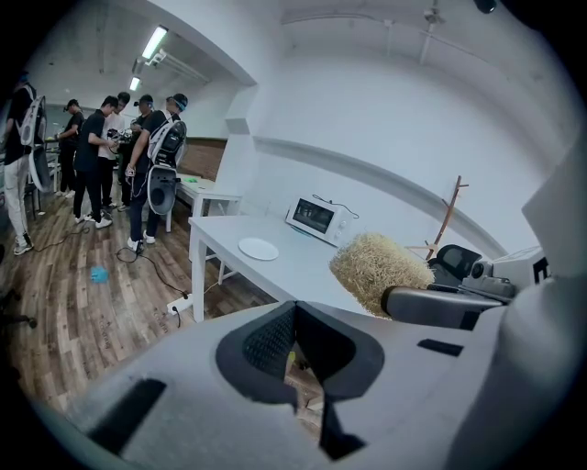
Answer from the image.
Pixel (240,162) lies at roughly 59.0 inches from the camera.
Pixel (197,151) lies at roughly 83.4 inches from the camera.
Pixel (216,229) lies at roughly 20.8 inches from the camera.
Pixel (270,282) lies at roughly 14.6 inches from the camera.
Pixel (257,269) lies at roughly 15.5 inches from the camera.
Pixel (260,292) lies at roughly 50.1 inches from the camera.
